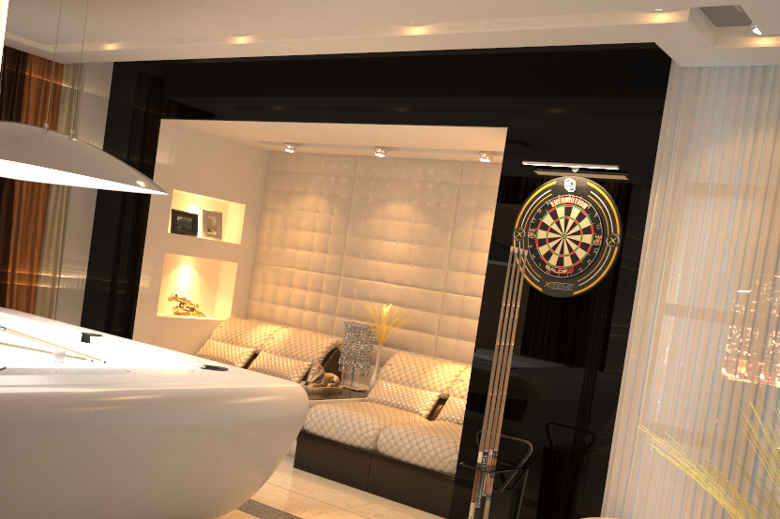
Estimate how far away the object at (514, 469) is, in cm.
428.7
